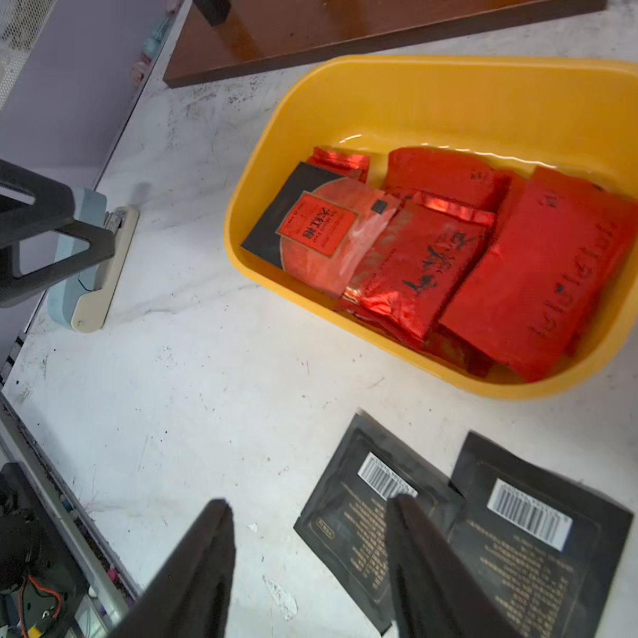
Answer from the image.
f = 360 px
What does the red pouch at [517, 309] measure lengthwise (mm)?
98 millimetres
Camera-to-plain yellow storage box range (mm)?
188 millimetres
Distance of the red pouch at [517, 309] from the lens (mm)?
180 millimetres
